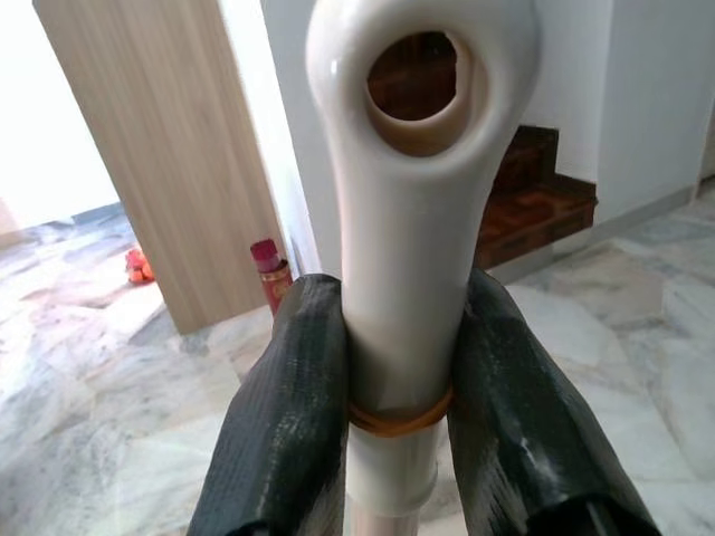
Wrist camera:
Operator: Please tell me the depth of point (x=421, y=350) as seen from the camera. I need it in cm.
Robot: 7.3 centimeters
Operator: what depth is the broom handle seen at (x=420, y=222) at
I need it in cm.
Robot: 6.1 centimeters
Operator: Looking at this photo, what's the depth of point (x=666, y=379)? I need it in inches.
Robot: 42.8 inches
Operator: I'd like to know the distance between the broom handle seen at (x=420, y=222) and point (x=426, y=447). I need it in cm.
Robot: 5.0 centimeters
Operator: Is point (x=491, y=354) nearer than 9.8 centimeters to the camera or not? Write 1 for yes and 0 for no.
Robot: 1
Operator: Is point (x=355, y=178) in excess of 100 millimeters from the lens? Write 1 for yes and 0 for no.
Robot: 0
